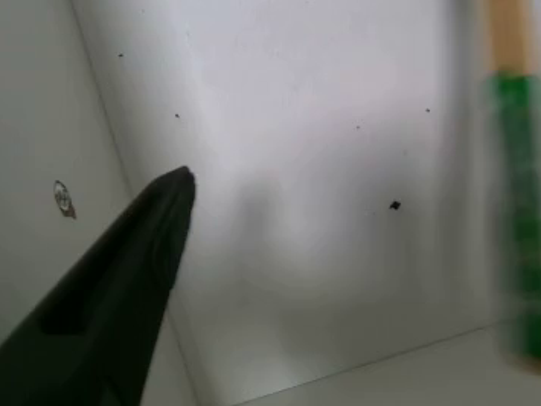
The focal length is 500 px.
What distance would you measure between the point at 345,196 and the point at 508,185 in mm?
69

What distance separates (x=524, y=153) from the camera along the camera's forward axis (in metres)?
0.188

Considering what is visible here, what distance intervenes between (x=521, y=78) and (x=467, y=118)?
26 mm

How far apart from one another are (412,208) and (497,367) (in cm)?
7.1

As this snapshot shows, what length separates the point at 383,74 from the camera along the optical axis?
19.3 cm

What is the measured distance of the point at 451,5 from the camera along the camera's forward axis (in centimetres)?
18.8

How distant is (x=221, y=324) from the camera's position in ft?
0.695

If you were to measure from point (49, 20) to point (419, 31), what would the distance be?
13.3 cm

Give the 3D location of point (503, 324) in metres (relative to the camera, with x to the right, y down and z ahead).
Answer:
(0.100, 0.053, 0.201)

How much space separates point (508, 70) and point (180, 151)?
0.134 meters

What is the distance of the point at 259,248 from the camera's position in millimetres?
207

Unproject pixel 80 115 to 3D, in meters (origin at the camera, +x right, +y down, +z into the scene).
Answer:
(-0.064, -0.030, 0.180)

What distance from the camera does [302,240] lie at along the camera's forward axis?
0.669 ft

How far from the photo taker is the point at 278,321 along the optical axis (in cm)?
20.9

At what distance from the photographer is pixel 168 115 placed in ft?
0.665

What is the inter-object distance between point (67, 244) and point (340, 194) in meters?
0.100

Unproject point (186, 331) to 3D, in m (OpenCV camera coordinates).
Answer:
(-0.034, 0.054, 0.214)

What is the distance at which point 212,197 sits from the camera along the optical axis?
0.206 m
